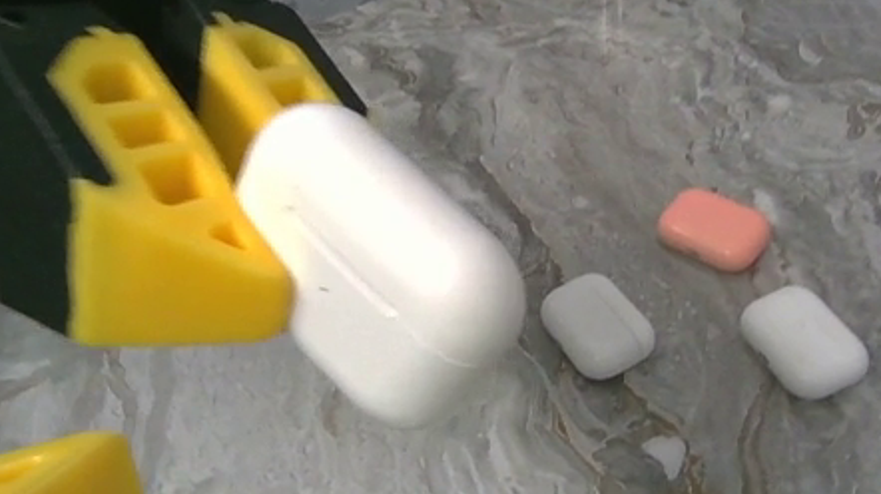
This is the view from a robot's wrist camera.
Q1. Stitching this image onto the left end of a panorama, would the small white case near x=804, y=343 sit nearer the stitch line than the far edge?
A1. Yes

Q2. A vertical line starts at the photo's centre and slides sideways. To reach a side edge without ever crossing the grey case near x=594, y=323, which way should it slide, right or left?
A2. Left

